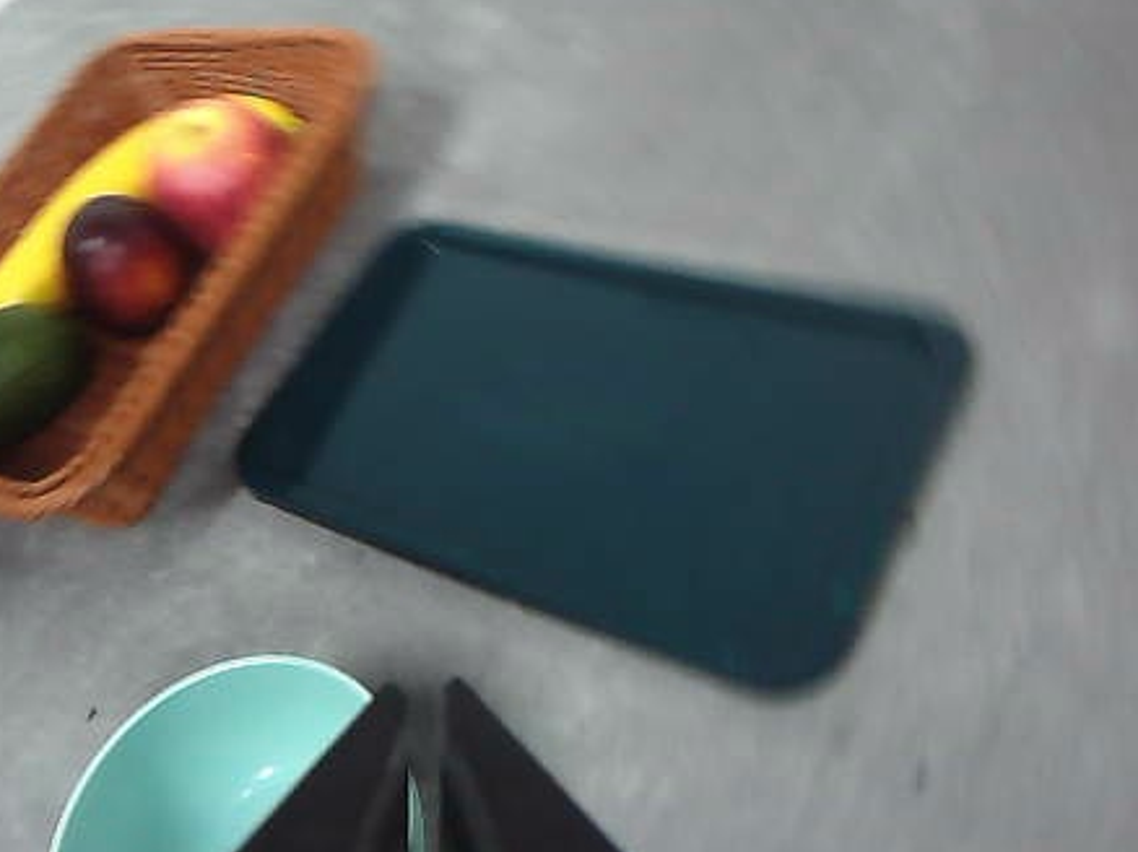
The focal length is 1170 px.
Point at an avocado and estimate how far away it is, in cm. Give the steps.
Pixel: (3, 372)
Edge pixels: (7, 307), (7, 448)
Apparent size = 448 - 307 = 141 px
True size ≈ 6.5 cm
Distance from the camera = focal length × true size / apparent size = 1170 × 6.5 / 141 = 53.9 cm
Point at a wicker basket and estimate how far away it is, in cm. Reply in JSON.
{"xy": [151, 448], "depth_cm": 50.0}
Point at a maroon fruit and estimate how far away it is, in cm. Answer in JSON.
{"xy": [126, 258], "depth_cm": 53.5}
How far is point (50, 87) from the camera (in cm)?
78.2
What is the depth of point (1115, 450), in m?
0.385
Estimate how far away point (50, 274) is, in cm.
57.0
